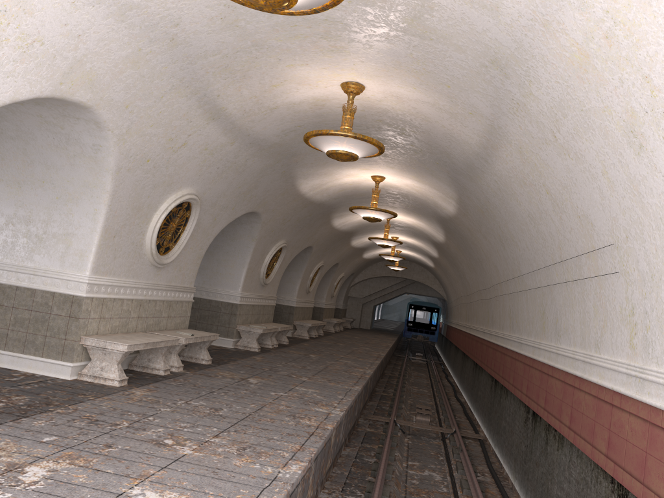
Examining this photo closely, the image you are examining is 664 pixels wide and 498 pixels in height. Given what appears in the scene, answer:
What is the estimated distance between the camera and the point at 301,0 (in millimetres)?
3515

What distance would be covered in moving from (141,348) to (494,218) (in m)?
5.71

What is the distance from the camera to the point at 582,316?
596 cm

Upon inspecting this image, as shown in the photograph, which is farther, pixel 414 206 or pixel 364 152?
pixel 414 206

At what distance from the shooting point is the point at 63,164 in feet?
21.6

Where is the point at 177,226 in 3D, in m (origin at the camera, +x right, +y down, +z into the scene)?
(-2.33, -0.34, 8.66)

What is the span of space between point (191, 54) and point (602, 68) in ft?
12.6

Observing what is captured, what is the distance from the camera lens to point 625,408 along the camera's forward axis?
4.59 meters

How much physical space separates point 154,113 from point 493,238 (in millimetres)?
6398

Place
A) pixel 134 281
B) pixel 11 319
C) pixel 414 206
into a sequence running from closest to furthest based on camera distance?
pixel 11 319, pixel 134 281, pixel 414 206

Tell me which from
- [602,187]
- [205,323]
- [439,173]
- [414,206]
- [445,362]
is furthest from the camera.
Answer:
[445,362]

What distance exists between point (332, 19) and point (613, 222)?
312 centimetres

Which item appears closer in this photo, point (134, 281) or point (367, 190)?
point (134, 281)

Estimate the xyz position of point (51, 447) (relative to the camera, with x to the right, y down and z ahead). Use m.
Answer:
(-2.06, 1.45, 4.22)

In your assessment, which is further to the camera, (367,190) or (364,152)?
(367,190)

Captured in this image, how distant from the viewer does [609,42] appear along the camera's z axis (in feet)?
11.5

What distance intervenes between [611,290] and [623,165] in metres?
1.36

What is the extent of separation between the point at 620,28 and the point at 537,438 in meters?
5.97

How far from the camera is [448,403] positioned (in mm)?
14638

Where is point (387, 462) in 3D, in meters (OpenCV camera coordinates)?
(0.83, 3.21, 8.65)

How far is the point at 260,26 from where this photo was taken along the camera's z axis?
18.4 feet

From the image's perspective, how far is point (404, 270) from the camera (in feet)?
101

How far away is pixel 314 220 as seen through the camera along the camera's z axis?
48.9ft
